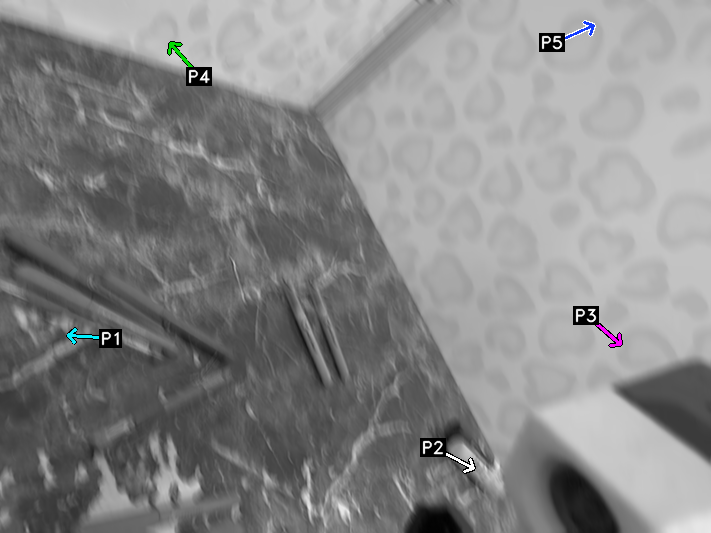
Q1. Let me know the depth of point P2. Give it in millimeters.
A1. 703

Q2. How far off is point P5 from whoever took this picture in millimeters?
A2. 783

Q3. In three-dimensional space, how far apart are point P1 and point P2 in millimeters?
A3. 568

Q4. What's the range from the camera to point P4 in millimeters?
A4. 601

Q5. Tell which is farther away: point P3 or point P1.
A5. point P3

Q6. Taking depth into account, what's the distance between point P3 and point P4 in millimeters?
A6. 745

